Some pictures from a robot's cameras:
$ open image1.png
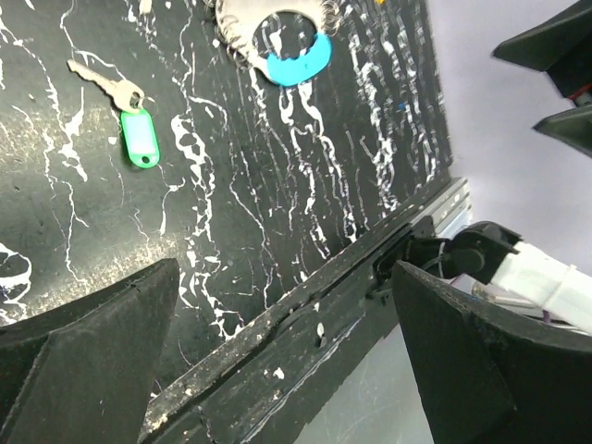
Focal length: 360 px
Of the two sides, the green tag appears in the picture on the left.
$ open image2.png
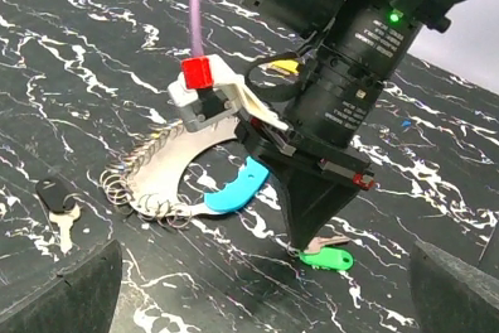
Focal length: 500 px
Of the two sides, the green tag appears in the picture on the right.
